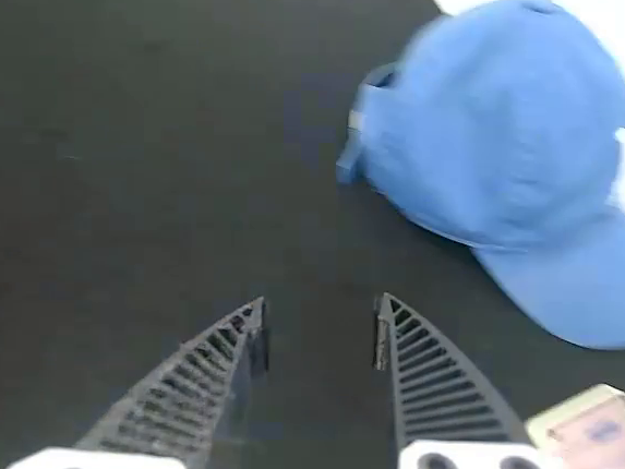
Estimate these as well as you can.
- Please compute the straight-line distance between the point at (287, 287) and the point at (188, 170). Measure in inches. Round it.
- around 4 in
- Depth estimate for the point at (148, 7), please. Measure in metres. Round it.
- around 0.39 m
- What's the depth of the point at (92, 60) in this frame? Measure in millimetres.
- around 346 mm
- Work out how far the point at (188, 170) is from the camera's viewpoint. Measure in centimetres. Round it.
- around 31 cm
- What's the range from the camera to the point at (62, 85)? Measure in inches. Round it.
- around 13 in
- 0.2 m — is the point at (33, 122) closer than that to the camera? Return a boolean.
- false
